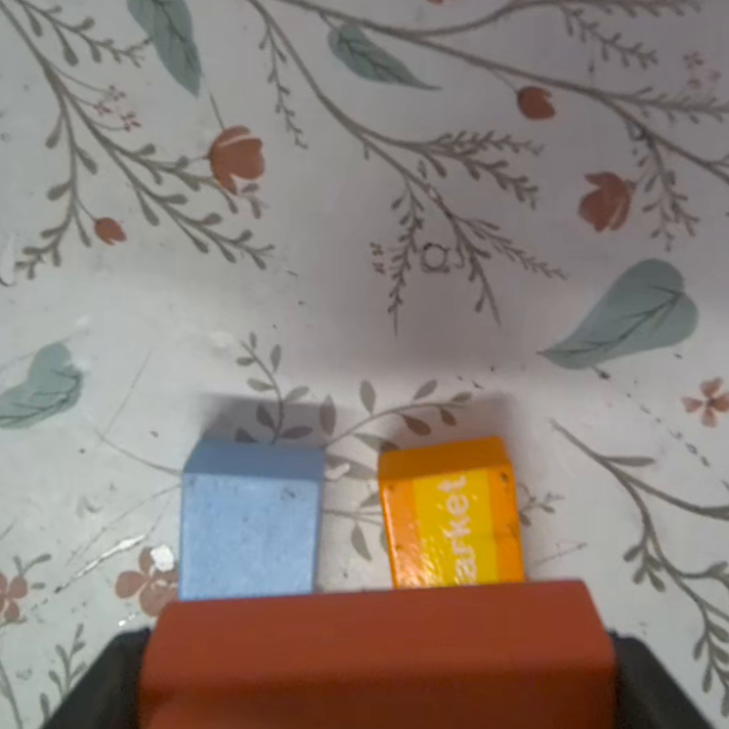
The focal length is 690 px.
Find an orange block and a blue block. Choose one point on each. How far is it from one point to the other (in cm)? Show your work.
Orange block: pixel (357, 722), depth ≈ 8.6 cm
Blue block: pixel (248, 483), depth ≈ 13.9 cm
Difference across the image ≈ 2.8 cm
Depth difference = 13.9 − 8.6 = 5.3 cm
Distance = √(difference across the image² + depth difference²) = √(2.8² + 5.3²) = 6.0 cm
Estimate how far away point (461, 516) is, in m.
0.142
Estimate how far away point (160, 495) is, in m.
0.156
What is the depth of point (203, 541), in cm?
14.2
